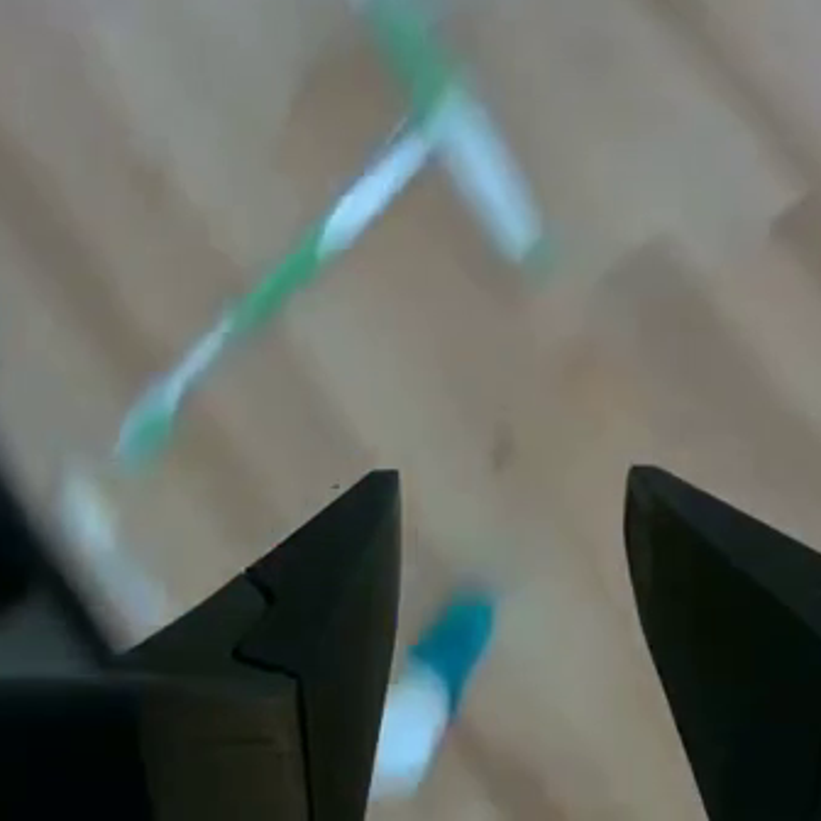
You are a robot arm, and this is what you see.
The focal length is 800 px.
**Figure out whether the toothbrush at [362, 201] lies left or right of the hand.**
Left

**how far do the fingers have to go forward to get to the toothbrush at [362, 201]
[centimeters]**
19.9 cm

